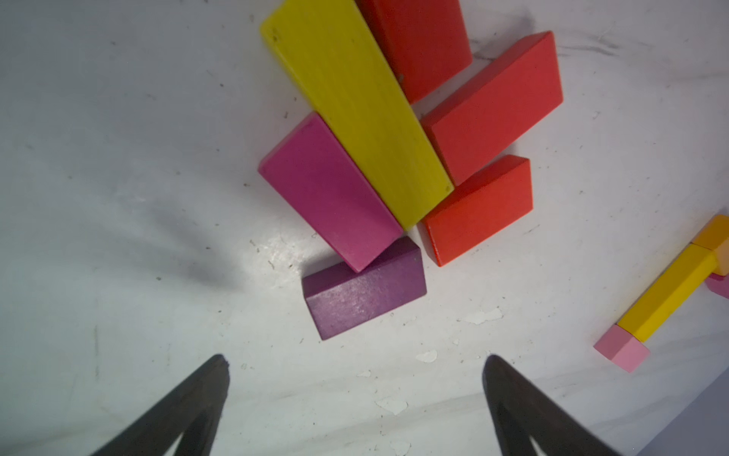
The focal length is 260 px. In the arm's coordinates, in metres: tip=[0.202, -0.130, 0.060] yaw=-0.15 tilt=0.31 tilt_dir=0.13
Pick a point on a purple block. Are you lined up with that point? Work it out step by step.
Purple block: at (347, 298)
Going straight down, the gripper lands at: (339, 313)
Offset right in the picture ≈ 0.004 m
Offset up in the picture ≈ 0.007 m
Picture right, in the arm's axes = (cos(yaw), sin(yaw)) = (cos(-0.15), sin(-0.15)) = (0.989, -0.149)
Picture up, in the arm's axes = (-sin(yaw), cos(yaw)) = (0.149, 0.989)
Move = offset right × picture right + offset up × picture up = 0.004 × (0.989, -0.149) + 0.007 × (0.149, 0.989) = (0.005, 0.006) m
Goal = tip + move = (0.202, -0.130) + (0.005, 0.006) = (0.207, -0.124) m
Length of the move = √(0.005² + 0.006²) = 0.008 m
Lined up (within 0.02 m)? 0.008 < 0.02, so yes
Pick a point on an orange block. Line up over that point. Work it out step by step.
Orange block: at (492, 200)
Going straight down, the gripper lands at: (339, 313)
Offset right in the picture ≈ 0.077 m
Offset up in the picture ≈ 0.046 m
Picture right, in the arm's axes = (cos(yaw), sin(yaw)) = (cos(-0.15), sin(-0.15)) = (0.989, -0.149)
Picture up, in the arm's axes = (-sin(yaw), cos(yaw)) = (0.149, 0.989)
Move = offset right × picture right + offset up × picture up = 0.077 × (0.989, -0.149) + 0.046 × (0.149, 0.989) = (0.083, 0.034) m
Goal = tip + move = (0.202, -0.130) + (0.083, 0.034) = (0.285, -0.096) m
Length of the move = √(0.083² + 0.034²) = 0.090 m
Lined up already (within 0.02 m)? 0.090 ≥ 0.02, so no
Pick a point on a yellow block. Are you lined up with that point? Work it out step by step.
Yellow block: at (320, 38)
Going straight down, the gripper lands at: (339, 313)
Offset right in the picture ≈ -0.004 m
Offset up in the picture ≈ 0.102 m
Picture right, in the arm's axes = (cos(yaw), sin(yaw)) = (cos(-0.15), sin(-0.15)) = (0.989, -0.149)
Picture up, in the arm's axes = (-sin(yaw), cos(yaw)) = (0.149, 0.989)
Move = offset right × picture right + offset up × picture up = -0.004 × (0.989, -0.149) + 0.102 × (0.149, 0.989) = (0.011, 0.101) m
Goal = tip + move = (0.202, -0.130) + (0.011, 0.101) = (0.213, -0.029) m
Length of the move = √(0.011² + 0.101²) = 0.102 m
Lined up (within 0.02 m)? 0.102 ≥ 0.02, so no
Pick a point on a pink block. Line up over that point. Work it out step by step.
Pink block: at (310, 170)
Going straight down, the gripper lands at: (339, 313)
Offset right in the picture ≈ -0.010 m
Offset up in the picture ≈ 0.064 m
Picture right, in the arm's axes = (cos(yaw), sin(yaw)) = (cos(-0.15), sin(-0.15)) = (0.989, -0.149)
Picture up, in the arm's axes = (-sin(yaw), cos(yaw)) = (0.149, 0.989)
Move = offset right × picture right + offset up × picture up = -0.010 × (0.989, -0.149) + 0.064 × (0.149, 0.989) = (0.000, 0.065) m
Goal = tip + move = (0.202, -0.130) + (0.000, 0.065) = (0.202, -0.065) m
Length of the move = √(0.000² + 0.065²) = 0.065 m
Lined up already (within 0.02 m)? 0.065 ≥ 0.02, so no
